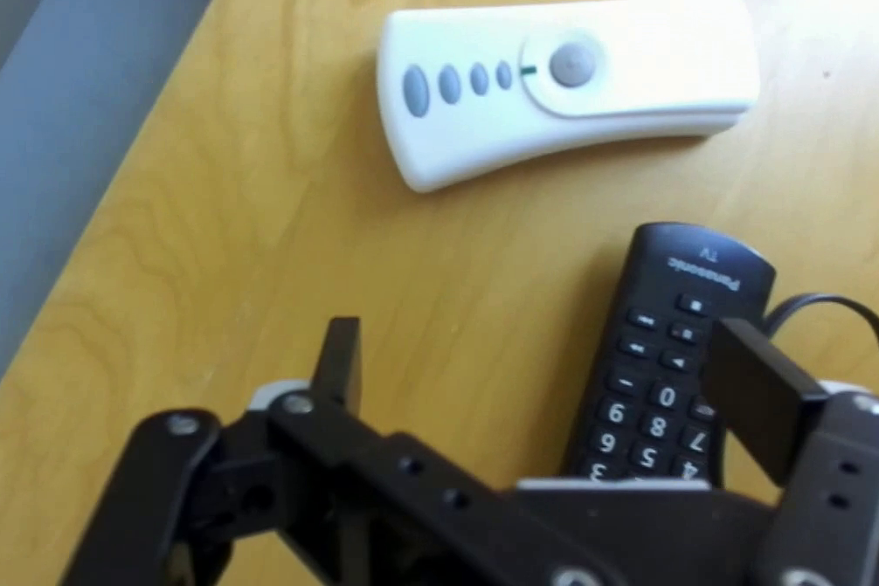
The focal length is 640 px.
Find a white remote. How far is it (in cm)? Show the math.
Location: (570, 79)
Edge pixels: (379, 103), (758, 72)
Size in pixels = √((758 − 379)² + (103 − 72)²) = 380 px
Physical size ≈ 13.0 cm
Distance from the camera = focal length × physical size / size in pixels = 640 × 13.0 / 380 = 21.9 cm
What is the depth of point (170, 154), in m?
0.242
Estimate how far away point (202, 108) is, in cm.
24.3
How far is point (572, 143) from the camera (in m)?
0.220
